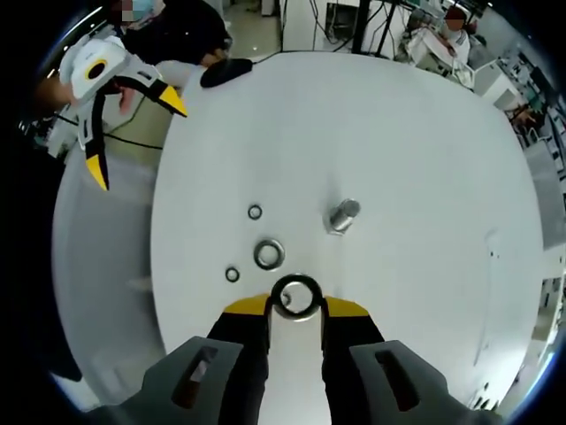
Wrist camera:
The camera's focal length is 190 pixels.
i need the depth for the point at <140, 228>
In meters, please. Its depth is about 0.230 meters.
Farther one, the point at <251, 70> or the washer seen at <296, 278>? Probably the point at <251, 70>.
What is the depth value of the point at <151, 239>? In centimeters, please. About 22.4 centimeters from the camera.
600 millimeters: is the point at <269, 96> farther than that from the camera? Nope
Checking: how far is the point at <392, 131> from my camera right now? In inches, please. It's 9.5 inches away.
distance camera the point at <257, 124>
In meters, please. The point at <257, 124> sits about 0.253 meters away.
